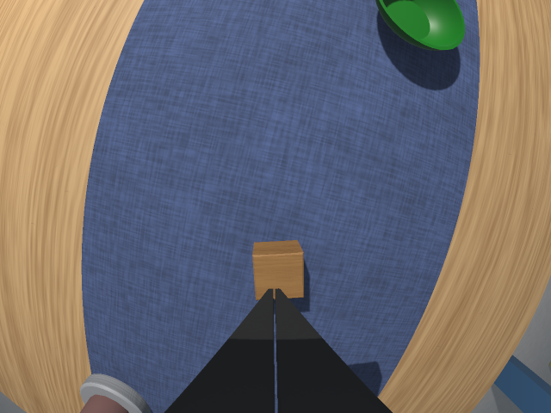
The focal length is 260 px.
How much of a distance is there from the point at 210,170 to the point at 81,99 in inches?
5.51

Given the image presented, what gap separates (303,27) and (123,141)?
16.9 cm

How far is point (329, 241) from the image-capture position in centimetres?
19.9

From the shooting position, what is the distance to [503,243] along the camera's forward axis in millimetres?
211

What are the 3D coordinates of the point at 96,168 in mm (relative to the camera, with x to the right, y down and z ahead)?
(-148, -32, 182)

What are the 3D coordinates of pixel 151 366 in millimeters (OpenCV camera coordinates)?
(-123, 159, 209)

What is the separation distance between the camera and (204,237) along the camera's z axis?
194 millimetres

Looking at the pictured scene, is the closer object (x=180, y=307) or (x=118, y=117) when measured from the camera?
(x=118, y=117)

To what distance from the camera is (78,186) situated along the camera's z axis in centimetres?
18.3

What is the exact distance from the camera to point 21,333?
20.0cm

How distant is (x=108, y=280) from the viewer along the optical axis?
19.5 cm

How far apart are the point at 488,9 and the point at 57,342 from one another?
641mm

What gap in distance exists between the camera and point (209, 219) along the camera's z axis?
0.192 meters

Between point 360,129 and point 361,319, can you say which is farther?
point 361,319

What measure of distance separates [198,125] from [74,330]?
24.9 cm

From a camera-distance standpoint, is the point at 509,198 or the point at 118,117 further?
the point at 509,198

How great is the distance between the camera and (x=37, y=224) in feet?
0.605
